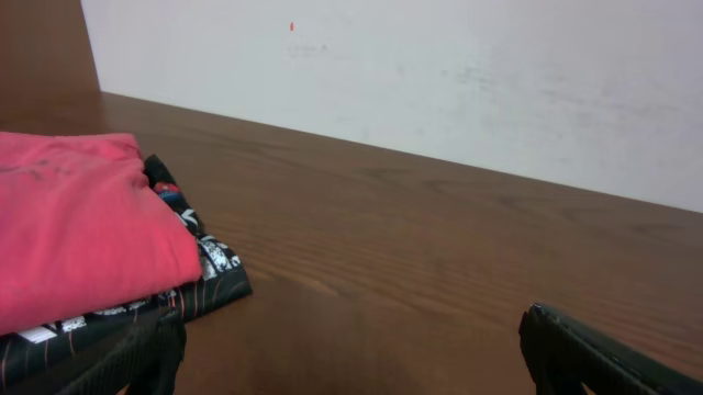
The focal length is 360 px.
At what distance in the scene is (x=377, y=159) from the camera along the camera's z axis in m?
0.577

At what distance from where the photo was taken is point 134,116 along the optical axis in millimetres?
573

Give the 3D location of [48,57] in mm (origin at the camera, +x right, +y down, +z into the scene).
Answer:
(-478, -221, 552)

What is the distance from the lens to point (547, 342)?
0.275 feet

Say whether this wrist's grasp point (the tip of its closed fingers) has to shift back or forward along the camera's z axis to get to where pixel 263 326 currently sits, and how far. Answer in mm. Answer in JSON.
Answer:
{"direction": "forward", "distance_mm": 188}

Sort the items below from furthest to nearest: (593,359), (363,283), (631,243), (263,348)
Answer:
(631,243) → (363,283) → (263,348) → (593,359)

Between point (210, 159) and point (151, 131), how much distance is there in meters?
0.130

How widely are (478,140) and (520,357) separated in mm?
371

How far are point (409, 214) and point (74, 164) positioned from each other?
35.1 centimetres

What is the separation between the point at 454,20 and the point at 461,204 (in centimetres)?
26.2

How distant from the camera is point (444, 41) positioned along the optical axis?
518mm

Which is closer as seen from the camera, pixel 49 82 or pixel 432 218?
pixel 432 218

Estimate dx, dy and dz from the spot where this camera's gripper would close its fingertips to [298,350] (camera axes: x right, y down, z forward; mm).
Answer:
(-41, 82, 174)

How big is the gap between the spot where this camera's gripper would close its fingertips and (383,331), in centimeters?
21.7

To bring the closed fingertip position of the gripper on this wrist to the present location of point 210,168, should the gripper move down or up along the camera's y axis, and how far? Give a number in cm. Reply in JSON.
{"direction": "up", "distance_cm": 7.4}

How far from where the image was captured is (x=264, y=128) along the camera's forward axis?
2.001 ft

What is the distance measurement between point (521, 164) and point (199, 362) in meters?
0.545

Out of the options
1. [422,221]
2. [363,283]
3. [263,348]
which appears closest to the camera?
[263,348]

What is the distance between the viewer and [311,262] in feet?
1.158

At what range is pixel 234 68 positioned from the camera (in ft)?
1.918

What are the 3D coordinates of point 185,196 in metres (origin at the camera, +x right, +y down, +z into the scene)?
(-0.196, -0.002, 0.412)

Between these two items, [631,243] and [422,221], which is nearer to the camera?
[422,221]

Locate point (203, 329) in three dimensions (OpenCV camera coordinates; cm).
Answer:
(-11.5, 10.1, 27.2)

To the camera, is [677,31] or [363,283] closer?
[363,283]

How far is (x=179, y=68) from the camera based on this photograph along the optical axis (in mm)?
599

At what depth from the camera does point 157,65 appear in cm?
60.2

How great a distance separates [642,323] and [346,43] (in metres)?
0.504
